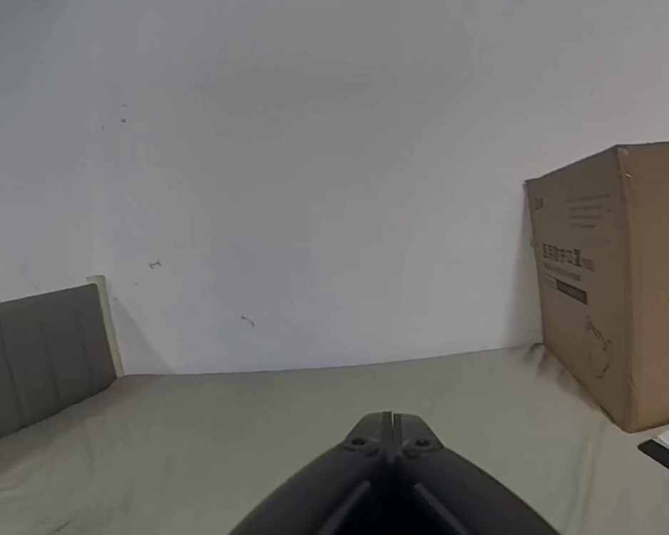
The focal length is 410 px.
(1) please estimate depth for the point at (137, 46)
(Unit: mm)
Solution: That's 1323 mm.
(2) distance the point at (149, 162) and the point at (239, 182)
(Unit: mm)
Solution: Approximately 379 mm.
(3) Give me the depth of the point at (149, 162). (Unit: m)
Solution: 1.344 m.
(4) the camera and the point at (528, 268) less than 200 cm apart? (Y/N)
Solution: Y
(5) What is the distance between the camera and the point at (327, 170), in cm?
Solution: Close to 122.1 cm.
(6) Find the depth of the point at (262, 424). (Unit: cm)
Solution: 88.3 cm from the camera.
